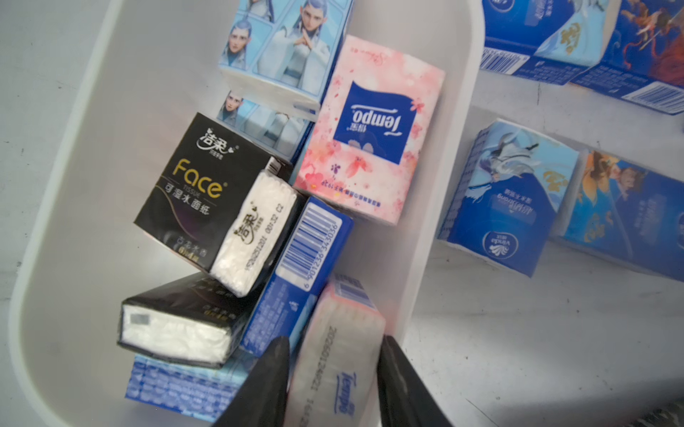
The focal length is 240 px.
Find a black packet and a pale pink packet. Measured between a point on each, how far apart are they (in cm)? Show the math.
Black packet: at (196, 298), depth ≈ 11.4 cm
Pale pink packet: at (359, 163), depth ≈ 11.2 cm
Gap across the image ≈ 9.8 cm
Depth gap = 11.4 − 11.2 = 0.2 cm
Total distance = √(gap across the image² + depth gap²) = √(9.8² + 0.2²) = 9.8 cm
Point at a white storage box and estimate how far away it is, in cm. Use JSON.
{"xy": [153, 79], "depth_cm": 13.0}
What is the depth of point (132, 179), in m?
0.134
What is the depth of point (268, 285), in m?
0.110
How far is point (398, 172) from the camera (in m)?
0.112
